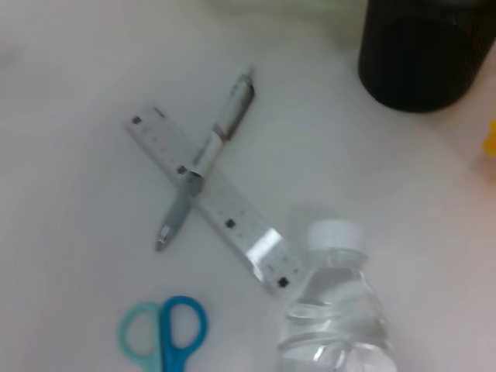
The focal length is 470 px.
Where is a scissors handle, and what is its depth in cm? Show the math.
Pixel: (174, 354)
Edges: (161, 334), (206, 334)
Span in pixels = 206 − 161 = 45 px
True span ≈ 2.6 cm
Depth = focal length × true span ÷ span in pixels = 470 × 2.6 ÷ 45 = 27.2 cm
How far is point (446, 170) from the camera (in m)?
0.299
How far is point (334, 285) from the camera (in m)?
0.269
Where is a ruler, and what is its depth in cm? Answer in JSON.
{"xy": [260, 247], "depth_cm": 29.4}
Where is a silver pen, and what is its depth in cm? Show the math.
Pixel: (242, 94)
Edges: (157, 250), (252, 76)
Span in pixels = √((252 − 157)² + (250 − 76)²) = 198 px
True span ≈ 14.4 cm
Depth = focal length × true span ÷ span in pixels = 470 × 14.4 ÷ 198 = 34.2 cm
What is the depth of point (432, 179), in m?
0.298
